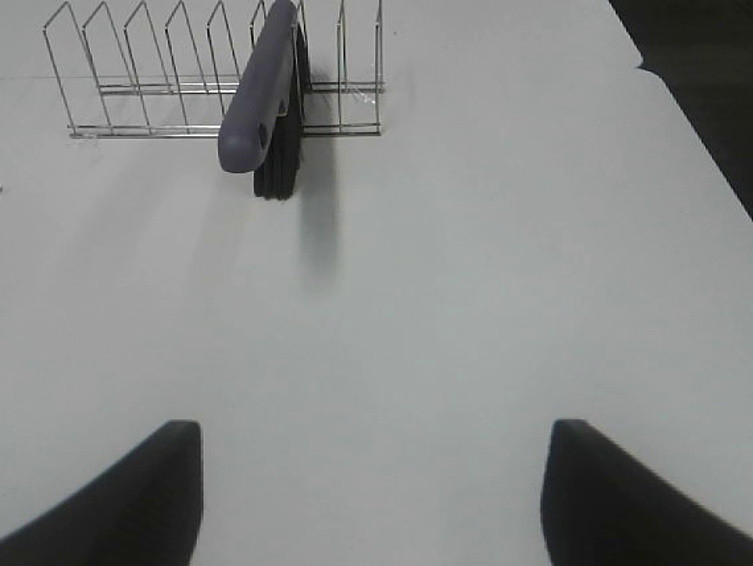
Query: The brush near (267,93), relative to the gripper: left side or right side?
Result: Looks like left.
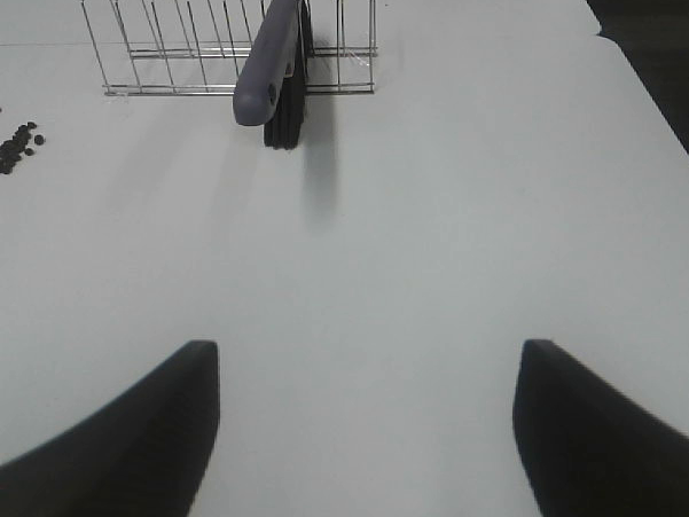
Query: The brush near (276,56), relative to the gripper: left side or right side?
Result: Looks like left.
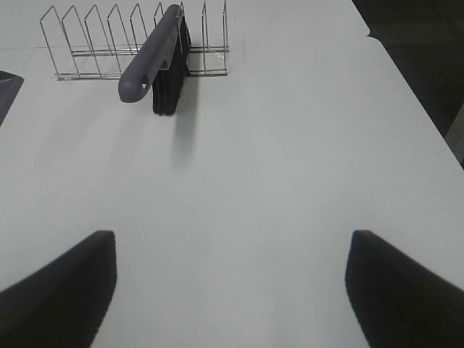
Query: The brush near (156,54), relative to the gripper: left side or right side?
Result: Looks like left.
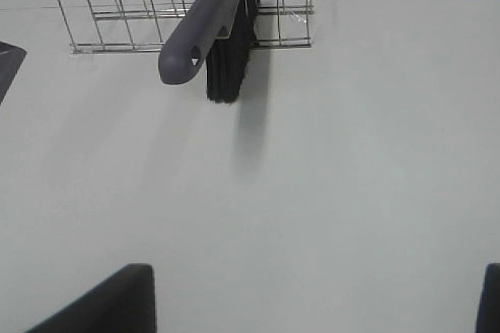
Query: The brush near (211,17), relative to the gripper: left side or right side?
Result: Looks like left.
